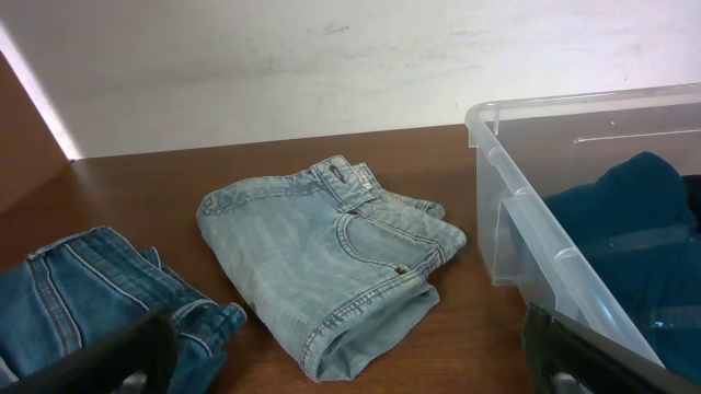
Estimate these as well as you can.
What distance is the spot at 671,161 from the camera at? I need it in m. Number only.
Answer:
0.323
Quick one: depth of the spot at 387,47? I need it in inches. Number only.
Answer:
21.4
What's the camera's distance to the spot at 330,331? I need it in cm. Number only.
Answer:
23.3
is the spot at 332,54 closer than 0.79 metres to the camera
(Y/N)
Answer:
Y
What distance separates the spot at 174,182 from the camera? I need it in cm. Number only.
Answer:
54.2
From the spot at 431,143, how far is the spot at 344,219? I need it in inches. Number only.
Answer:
10.0
